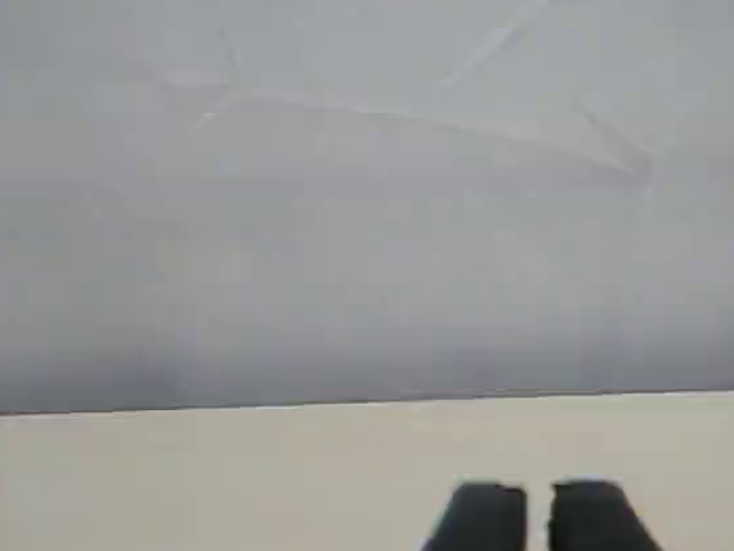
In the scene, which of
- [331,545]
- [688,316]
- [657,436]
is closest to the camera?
[331,545]

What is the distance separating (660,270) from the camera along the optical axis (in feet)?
2.388

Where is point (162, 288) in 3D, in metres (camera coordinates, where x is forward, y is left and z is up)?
(0.775, 0.128, -0.009)

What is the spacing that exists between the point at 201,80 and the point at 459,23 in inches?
6.20

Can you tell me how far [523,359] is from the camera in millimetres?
759

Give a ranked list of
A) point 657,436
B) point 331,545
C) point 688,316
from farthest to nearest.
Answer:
point 688,316, point 657,436, point 331,545

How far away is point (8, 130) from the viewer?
0.752 metres

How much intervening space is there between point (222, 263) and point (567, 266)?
21.7cm

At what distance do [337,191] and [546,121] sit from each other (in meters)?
0.135

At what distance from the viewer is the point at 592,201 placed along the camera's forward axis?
720 mm

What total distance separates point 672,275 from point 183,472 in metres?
0.315

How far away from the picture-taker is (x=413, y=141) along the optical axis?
2.372 ft

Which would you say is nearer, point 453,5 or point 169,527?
point 169,527

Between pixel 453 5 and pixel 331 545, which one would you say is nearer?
pixel 331 545

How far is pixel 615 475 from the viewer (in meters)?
0.611

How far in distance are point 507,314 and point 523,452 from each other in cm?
12.6

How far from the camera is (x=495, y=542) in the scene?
0.099 m

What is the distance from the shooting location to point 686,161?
0.703 m

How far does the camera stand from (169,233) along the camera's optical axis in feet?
2.501

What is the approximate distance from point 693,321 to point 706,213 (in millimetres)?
72

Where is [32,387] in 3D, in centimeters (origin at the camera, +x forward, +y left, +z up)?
(80.8, 21.5, -7.3)

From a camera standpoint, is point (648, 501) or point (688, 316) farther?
point (688, 316)

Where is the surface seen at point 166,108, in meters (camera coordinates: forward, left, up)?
(0.735, 0.118, 0.100)
